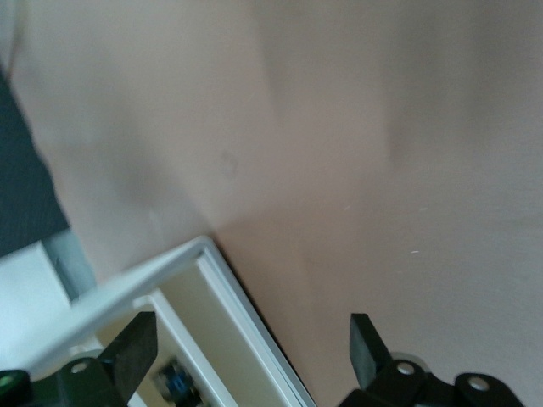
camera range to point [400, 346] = 28.7 centimeters
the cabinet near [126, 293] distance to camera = 30.2 centimeters
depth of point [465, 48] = 17.3 centimeters
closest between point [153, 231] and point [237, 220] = Point [237, 220]
